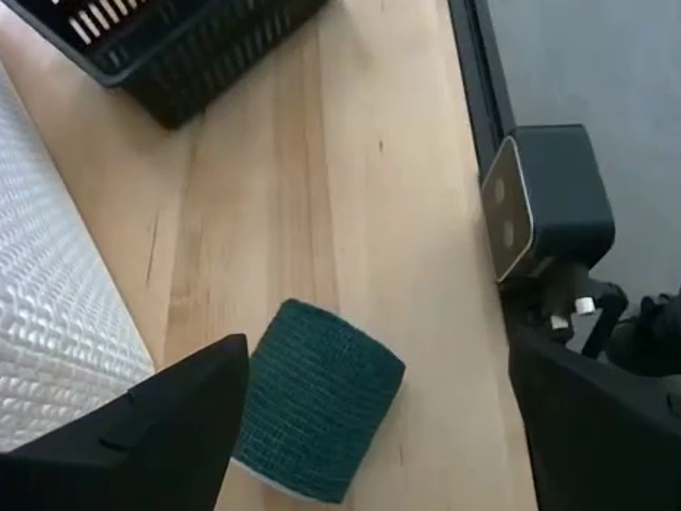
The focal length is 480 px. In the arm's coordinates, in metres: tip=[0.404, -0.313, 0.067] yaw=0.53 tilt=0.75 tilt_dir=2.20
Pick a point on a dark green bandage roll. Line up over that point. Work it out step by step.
Dark green bandage roll: pixel (325, 374)
Spot straight below the gripper: (384, 388)
Error right in the image ≈ -0.019 m
Error up in the image ≈ 0.003 m
Image right, in the arm's axes = (cos(yaw), sin(yaw)) = (cos(0.53), sin(0.53)) = (0.863, 0.506)
Image up, in the arm's axes = (-sin(yaw), cos(yaw)) = (-0.506, 0.863)
Move = error right × image right + error up × image up = -0.019 × (0.863, 0.506) + 0.003 × (-0.506, 0.863) = (-0.018, -0.007) m
Target = tip + move = (0.404, -0.313) + (-0.018, -0.007) = (0.386, -0.320) m
Length of the move = √((-0.018)² + (-0.007)²) = 0.019 m
Already lined up (within 0.02 m)? 0.019 < 0.02, so yes
